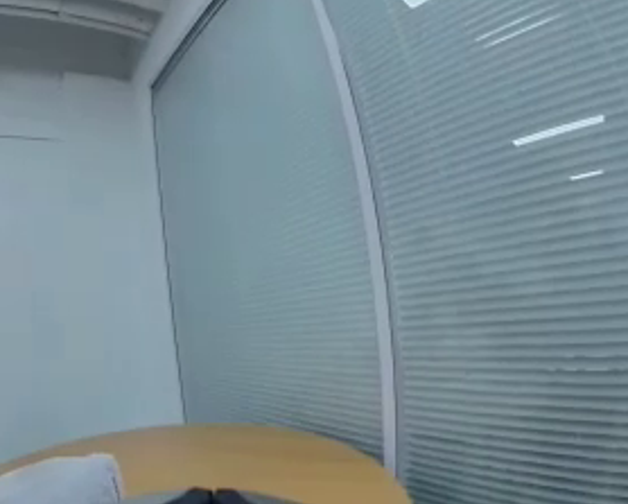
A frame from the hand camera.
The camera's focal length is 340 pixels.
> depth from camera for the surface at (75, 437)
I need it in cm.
117.7
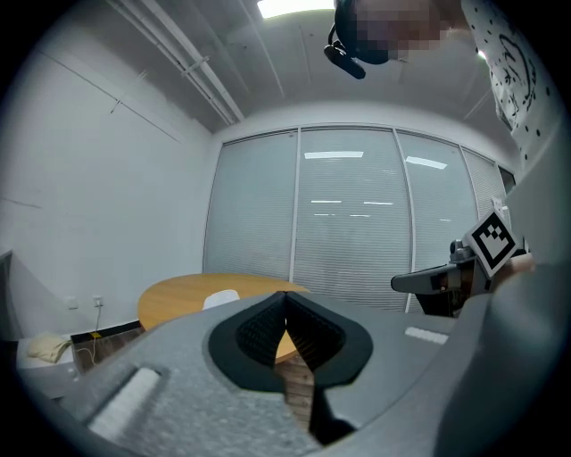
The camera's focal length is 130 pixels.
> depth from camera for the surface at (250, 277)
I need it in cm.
111.9
